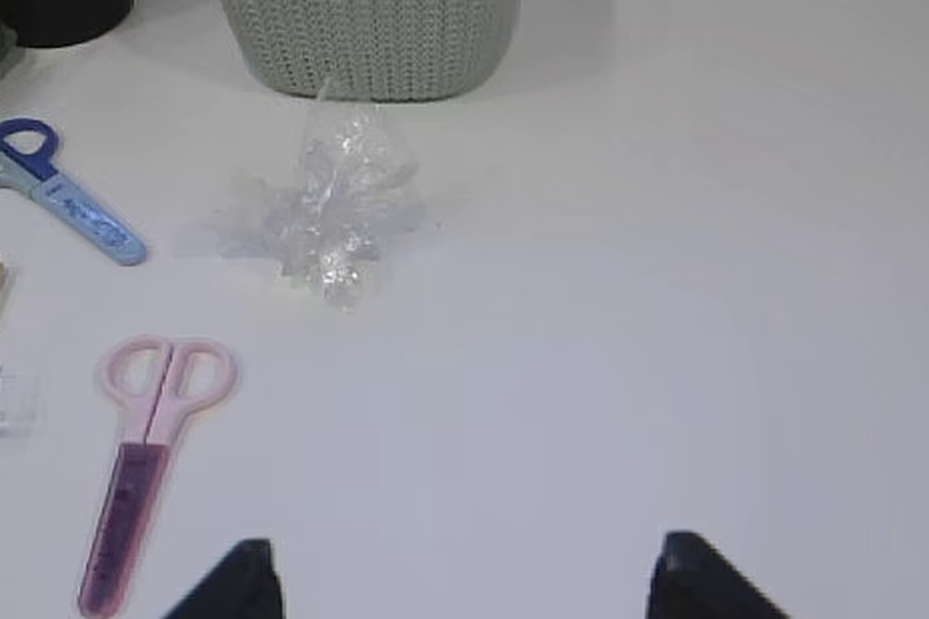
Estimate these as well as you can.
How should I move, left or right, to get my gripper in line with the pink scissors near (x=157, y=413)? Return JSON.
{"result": "left"}

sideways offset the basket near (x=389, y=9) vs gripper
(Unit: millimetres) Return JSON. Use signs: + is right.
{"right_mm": -26}

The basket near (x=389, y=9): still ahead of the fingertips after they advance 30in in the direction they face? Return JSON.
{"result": false}

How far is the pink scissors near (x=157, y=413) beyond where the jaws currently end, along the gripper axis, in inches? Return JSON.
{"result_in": 10.0}

